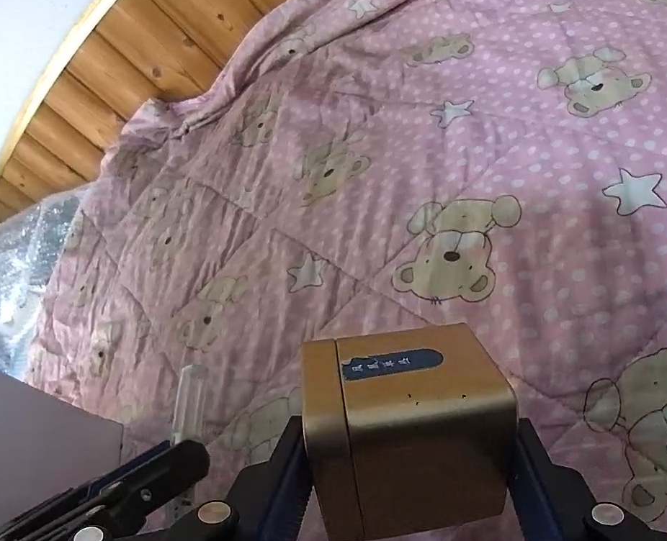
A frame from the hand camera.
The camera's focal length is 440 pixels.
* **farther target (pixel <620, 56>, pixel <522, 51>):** Pixel <522, 51>.
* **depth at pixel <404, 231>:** 22.3 cm.
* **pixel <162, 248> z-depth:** 39.0 cm.
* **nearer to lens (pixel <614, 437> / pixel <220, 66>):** Pixel <614, 437>.
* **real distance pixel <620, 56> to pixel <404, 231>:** 16.6 cm.
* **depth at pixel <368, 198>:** 25.5 cm.
